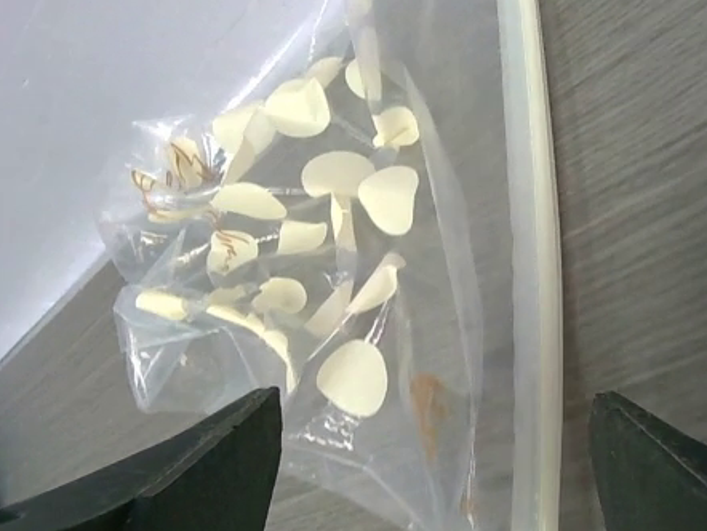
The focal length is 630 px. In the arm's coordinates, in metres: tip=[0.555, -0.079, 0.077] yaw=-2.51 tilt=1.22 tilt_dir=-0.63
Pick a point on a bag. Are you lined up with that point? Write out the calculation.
Bag: at (419, 352)
Where the gripper would land if lowered vertically: (526, 414)
Gap right in the picture ~ -0.053 m
Gap up in the picture ~ 0.026 m
Picture right, in the arm's axes = (cos(yaw), sin(yaw)) = (cos(-2.51), sin(-2.51)) = (-0.807, -0.590)
Picture up, in the arm's axes = (-sin(yaw), cos(yaw)) = (0.590, -0.807)
Move = gap right * picture right + gap up * picture up = -0.053 * (-0.807, -0.590) + 0.026 * (0.590, -0.807) = (0.058, 0.010) m
Goal = tip + move = (0.555, -0.079) + (0.058, 0.010) = (0.613, -0.069) m
Distance to move = sqrt(0.058**2 + 0.010**2) = 0.059 m
Lined up (within 0.02 m)? 0.059 >= 0.02, so no
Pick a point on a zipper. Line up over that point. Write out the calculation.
Zipper: at (535, 256)
Where the gripper would land if lowered vertically: (526, 414)
Gap right in the picture ~ 0.010 m
Gap up in the picture ~ 0.042 m
Picture right, in the arm's axes = (cos(yaw), sin(yaw)) = (cos(-2.51), sin(-2.51)) = (-0.807, -0.590)
Picture up, in the arm's axes = (-sin(yaw), cos(yaw)) = (0.590, -0.807)
Move = gap right * picture right + gap up * picture up = 0.010 * (-0.807, -0.590) + 0.042 * (0.590, -0.807) = (0.017, -0.040) m
Goal = tip + move = (0.555, -0.079) + (0.017, -0.040) = (0.572, -0.119) m
Distance to move = sqrt(0.017**2 + (-0.040)**2) = 0.043 m
Lined up already (within 0.02 m)? 0.043 >= 0.02, so no
